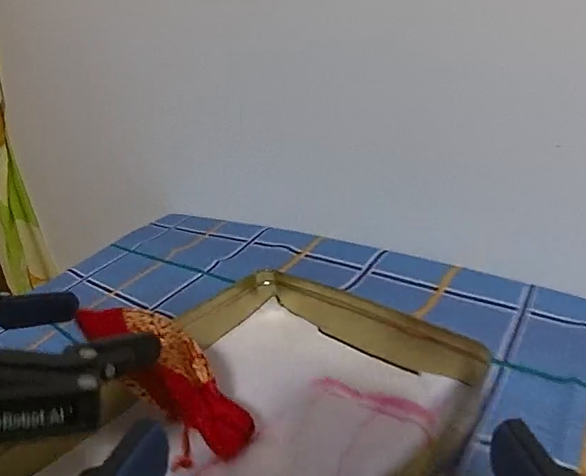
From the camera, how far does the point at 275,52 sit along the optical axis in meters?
0.439

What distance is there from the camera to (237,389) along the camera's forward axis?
0.952 ft

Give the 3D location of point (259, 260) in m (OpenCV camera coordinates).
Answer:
(-0.040, 0.026, 0.507)

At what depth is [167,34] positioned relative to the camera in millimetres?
512

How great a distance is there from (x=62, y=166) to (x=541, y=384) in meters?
0.930

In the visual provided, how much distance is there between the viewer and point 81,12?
59.0 cm

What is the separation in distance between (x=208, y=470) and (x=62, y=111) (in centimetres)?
77.9

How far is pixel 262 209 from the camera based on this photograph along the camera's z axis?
555 mm

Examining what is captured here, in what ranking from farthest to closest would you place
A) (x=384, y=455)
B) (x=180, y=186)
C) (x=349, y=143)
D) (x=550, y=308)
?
(x=180, y=186)
(x=349, y=143)
(x=550, y=308)
(x=384, y=455)

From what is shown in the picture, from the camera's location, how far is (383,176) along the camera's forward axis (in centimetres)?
43.5

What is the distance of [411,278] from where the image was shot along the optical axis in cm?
42.0

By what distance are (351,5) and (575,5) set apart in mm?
204

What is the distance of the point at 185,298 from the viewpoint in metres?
0.459

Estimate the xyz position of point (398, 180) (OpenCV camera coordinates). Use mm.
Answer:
(106, -60, 427)

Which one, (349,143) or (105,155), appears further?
(105,155)

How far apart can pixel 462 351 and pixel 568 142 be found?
0.208m

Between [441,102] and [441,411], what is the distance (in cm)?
26.8

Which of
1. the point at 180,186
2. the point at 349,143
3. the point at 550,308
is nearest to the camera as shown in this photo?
the point at 550,308

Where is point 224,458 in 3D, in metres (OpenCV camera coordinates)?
(-0.041, 0.121, 0.216)

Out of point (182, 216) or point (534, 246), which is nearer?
point (534, 246)

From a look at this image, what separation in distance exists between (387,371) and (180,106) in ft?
1.450

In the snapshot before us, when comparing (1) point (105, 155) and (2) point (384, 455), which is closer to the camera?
(2) point (384, 455)

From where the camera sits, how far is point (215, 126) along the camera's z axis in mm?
536
